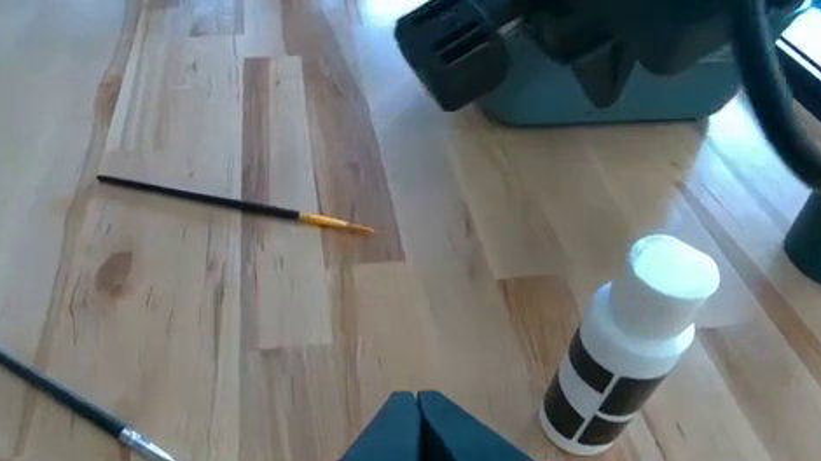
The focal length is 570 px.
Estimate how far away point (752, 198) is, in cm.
34.7
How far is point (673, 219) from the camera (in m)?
0.33
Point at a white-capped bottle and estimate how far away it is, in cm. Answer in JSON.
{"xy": [622, 357], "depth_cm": 18.5}
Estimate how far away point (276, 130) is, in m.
0.38
